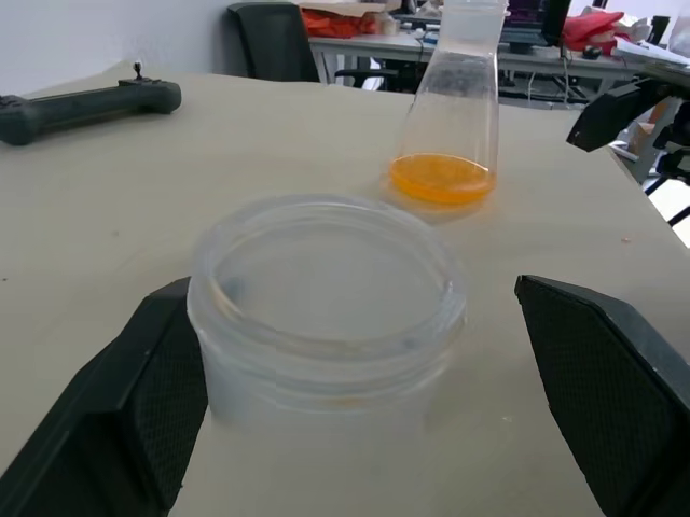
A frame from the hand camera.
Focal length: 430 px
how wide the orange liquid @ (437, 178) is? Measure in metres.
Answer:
0.042 metres
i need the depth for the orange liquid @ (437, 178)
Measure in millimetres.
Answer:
369 millimetres
